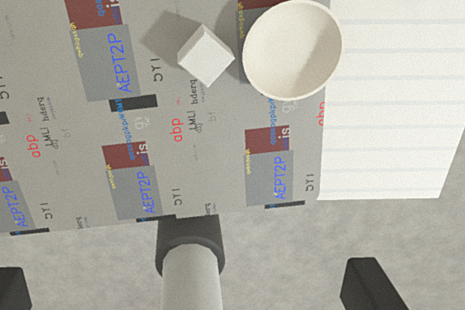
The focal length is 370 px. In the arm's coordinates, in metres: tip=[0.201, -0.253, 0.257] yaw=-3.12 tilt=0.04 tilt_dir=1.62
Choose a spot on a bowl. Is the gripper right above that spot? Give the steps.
Bowl: at (293, 49)
Spot straight below the gripper: (182, 64)
Gap right in the image ≈ 0.110 m
Gap up in the image ≈ 0.004 m
Image right, in the arm's axes = (cos(yaw), sin(yaw)) = (cos(-3.12), sin(-3.12)) = (-1.000, -0.022)
Image up, in the arm's axes = (-sin(yaw), cos(yaw)) = (0.022, -1.000)
Move = gap right * image right + gap up * image up = 0.110 * (-1.000, -0.022) + 0.004 * (0.022, -1.000) = (-0.110, -0.006) m
Goal = tip + move = (0.201, -0.253) + (-0.110, -0.006) = (0.091, -0.259) m
Distance to move = sqrt((-0.110)^2 + (-0.006)^2) = 0.110 m
Lined up (within 0.02 m)? 0.110 >= 0.02, so no
